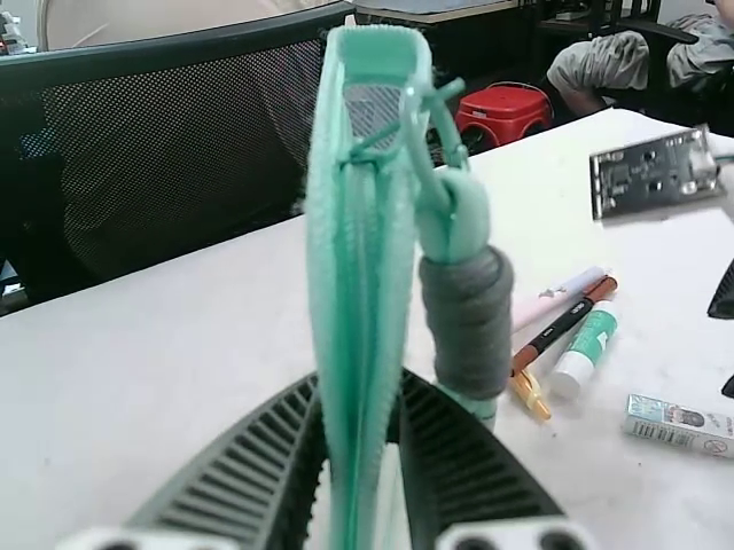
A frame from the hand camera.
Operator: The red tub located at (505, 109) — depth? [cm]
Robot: I'd estimate 181.9 centimetres.
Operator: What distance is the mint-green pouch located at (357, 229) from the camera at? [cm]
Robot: 10.8 centimetres, roughly.
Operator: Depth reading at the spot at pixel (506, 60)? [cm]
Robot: Somewhere near 220.2 centimetres.
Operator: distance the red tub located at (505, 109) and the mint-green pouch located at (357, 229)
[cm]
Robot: Roughly 186.9 centimetres in a straight line.
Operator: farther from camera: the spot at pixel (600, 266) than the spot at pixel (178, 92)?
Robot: no
